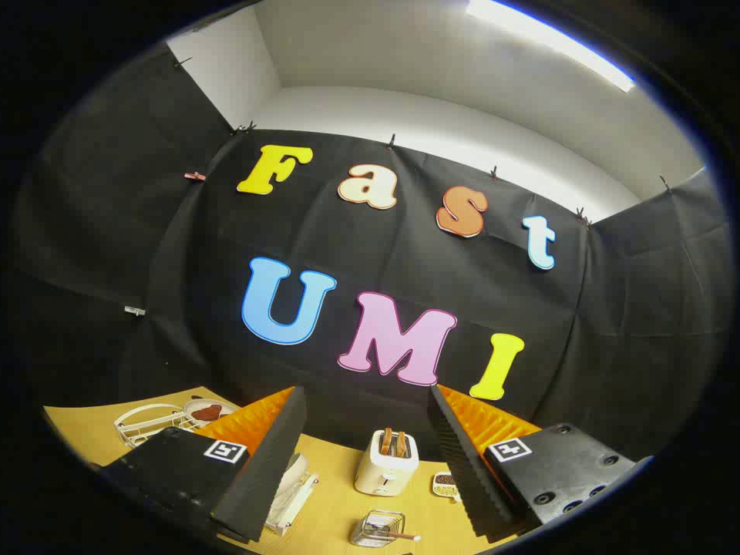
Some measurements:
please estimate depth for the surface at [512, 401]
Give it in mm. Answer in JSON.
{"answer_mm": 778}
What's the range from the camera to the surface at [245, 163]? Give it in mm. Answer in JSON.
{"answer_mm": 998}
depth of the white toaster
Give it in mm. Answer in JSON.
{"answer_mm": 425}
